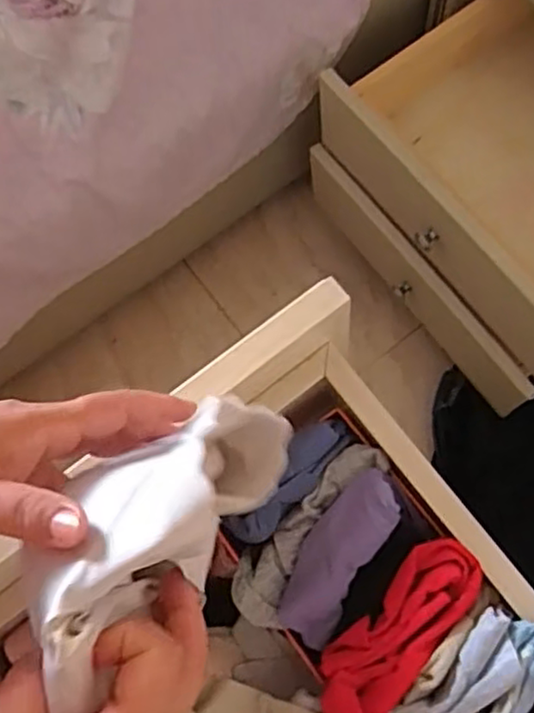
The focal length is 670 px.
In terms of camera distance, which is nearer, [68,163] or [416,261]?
[68,163]

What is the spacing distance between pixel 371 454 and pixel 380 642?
130 mm

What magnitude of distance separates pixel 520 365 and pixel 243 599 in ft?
1.439

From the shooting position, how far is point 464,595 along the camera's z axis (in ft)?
1.492

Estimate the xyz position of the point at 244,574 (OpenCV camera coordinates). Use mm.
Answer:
(-14, 160, 506)

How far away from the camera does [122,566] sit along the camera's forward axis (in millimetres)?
297

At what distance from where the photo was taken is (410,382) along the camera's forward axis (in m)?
1.001

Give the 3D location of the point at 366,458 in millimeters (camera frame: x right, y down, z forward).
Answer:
(77, 77, 507)

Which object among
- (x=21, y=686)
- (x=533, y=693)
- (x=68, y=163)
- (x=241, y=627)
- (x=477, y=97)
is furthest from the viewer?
(x=477, y=97)

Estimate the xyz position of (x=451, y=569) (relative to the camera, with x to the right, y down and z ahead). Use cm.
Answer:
(12.9, 14.7, 46.1)

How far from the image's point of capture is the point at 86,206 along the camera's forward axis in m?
0.746

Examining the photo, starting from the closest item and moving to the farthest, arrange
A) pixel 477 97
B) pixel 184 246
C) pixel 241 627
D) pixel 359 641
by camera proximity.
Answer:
pixel 359 641
pixel 241 627
pixel 477 97
pixel 184 246

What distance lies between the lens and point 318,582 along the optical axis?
1.558ft

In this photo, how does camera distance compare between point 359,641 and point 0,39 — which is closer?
point 359,641

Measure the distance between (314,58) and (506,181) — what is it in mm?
266

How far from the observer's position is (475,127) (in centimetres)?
78.9

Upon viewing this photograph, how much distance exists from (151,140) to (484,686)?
0.603m

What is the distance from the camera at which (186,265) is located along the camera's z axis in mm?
1043

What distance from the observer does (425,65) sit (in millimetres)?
760

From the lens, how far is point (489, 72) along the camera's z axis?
2.556ft

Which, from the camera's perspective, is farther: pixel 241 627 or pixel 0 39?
pixel 0 39

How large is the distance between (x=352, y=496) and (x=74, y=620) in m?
0.244

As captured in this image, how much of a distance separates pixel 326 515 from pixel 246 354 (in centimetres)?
13.7
